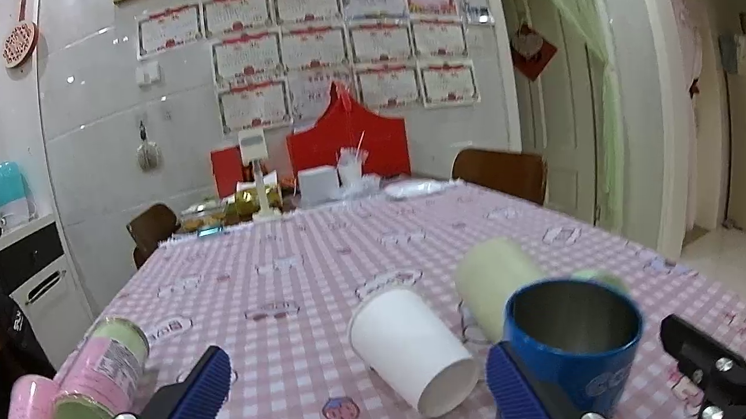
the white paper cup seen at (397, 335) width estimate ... 0.057 meters
